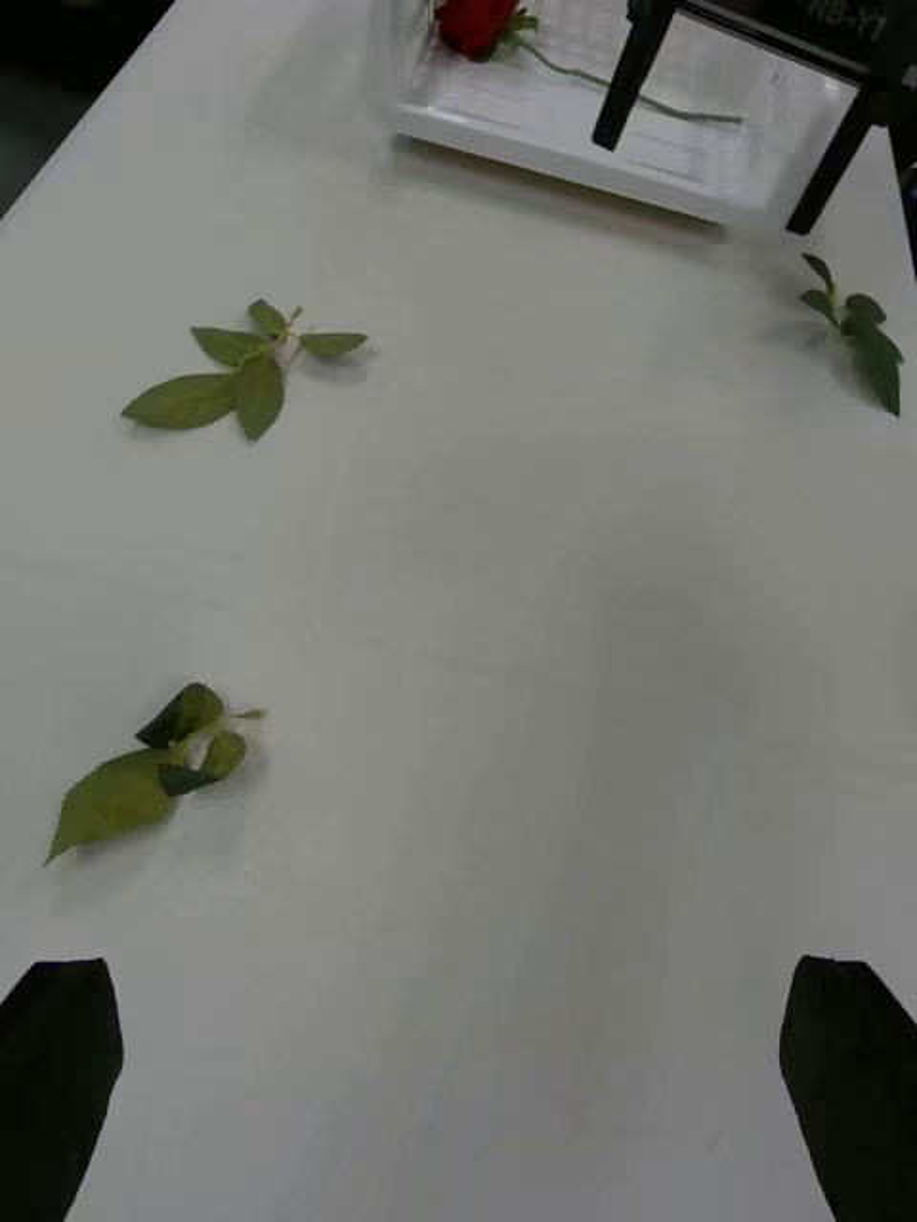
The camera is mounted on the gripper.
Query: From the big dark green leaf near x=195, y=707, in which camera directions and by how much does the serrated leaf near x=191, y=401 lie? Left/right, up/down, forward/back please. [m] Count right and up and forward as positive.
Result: (-0.036, 0.183, 0.096)
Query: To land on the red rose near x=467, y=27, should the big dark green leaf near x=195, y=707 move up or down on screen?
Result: up
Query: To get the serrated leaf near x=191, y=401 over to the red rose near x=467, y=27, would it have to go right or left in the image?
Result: right
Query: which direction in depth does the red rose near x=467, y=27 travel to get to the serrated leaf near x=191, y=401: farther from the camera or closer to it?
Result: closer
